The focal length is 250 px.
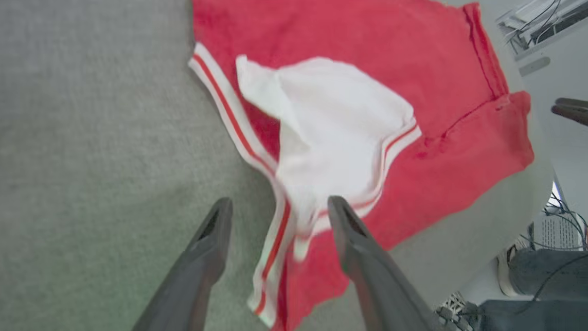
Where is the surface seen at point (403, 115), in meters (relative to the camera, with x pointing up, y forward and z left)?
(0.042, 0.219, -0.092)

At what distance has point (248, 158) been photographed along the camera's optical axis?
159mm

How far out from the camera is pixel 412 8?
0.284m

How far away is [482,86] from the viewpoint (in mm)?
321

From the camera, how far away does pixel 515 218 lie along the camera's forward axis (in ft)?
0.979

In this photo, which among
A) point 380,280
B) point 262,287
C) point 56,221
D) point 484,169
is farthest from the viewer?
point 484,169

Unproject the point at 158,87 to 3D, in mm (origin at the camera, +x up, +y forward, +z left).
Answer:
(47, 148, 81)

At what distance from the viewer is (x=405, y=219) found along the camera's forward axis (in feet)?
0.690

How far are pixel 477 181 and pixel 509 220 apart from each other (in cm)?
7.7

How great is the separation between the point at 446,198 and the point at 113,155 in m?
0.262

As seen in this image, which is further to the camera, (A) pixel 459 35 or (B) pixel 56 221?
(A) pixel 459 35

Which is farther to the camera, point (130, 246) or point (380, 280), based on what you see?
point (130, 246)

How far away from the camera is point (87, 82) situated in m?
0.133

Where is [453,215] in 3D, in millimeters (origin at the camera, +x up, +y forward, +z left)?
(-47, 244, -150)

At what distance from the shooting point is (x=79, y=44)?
0.136m

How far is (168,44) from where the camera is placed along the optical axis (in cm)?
15.8

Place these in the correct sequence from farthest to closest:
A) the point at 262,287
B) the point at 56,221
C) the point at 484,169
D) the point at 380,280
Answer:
the point at 484,169 → the point at 262,287 → the point at 56,221 → the point at 380,280

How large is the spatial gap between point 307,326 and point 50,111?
194 mm

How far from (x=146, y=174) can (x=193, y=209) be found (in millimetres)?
32

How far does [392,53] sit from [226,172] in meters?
0.203

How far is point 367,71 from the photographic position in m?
0.229

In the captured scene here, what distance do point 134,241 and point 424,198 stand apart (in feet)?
0.711

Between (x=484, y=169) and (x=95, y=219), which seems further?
(x=484, y=169)
